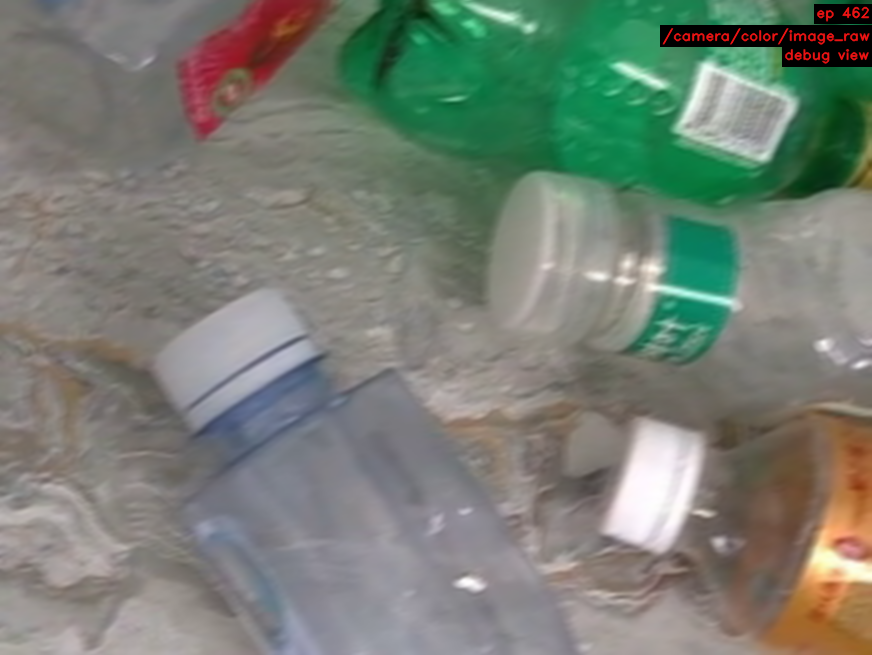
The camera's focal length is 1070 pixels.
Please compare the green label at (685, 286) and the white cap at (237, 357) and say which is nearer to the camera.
The white cap.

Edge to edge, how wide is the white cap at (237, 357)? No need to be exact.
Approx. 2 cm.

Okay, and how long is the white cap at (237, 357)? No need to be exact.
Approx. 3 cm.

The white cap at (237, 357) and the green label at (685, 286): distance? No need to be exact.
Approx. 10 cm.

